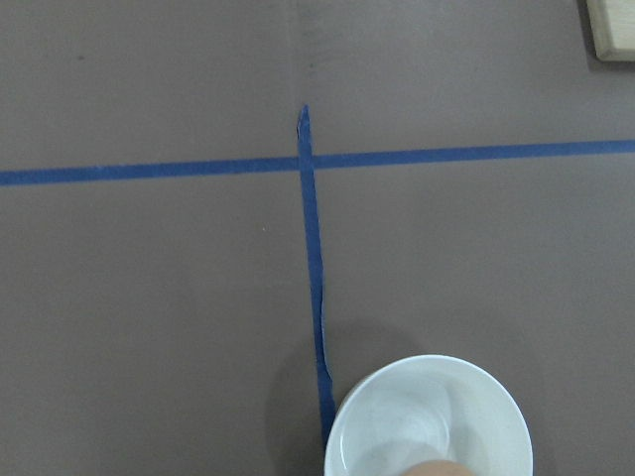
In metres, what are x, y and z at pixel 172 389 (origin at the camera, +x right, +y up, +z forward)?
(-0.087, -0.088, 0.274)

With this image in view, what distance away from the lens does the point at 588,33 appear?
34.2 centimetres

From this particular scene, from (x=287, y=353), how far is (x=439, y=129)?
0.18 metres

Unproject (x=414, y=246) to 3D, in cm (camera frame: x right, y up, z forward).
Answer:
(6.2, -0.4, 29.9)

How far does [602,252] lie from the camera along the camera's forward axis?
1.049ft

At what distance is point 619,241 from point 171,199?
1.000ft

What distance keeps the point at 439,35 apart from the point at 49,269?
292mm

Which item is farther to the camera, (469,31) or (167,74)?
(469,31)

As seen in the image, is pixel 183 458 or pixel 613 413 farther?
pixel 613 413

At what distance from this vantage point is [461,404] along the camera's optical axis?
28.9 cm

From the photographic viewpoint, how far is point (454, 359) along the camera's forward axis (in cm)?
27.3

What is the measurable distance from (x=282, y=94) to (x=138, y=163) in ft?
0.33

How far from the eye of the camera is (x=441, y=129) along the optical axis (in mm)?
312

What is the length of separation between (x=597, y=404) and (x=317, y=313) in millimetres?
199

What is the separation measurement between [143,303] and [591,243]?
29.9 cm

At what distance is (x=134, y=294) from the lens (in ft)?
0.90

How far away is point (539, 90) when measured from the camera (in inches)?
12.87

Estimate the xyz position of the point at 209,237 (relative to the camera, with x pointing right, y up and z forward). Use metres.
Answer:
(-0.066, 0.002, 0.281)

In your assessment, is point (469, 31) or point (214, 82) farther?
point (469, 31)

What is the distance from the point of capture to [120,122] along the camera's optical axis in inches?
11.07

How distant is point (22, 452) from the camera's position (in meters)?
0.26
